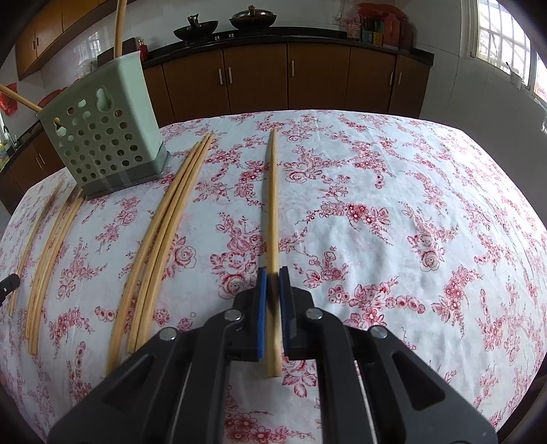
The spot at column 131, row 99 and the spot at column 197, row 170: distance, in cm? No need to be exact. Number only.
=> 10
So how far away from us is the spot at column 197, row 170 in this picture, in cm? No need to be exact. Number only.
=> 21
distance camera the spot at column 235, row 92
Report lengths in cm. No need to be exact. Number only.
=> 111
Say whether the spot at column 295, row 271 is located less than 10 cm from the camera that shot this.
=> No
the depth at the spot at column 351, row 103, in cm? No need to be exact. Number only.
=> 124
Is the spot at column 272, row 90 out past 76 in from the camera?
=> No
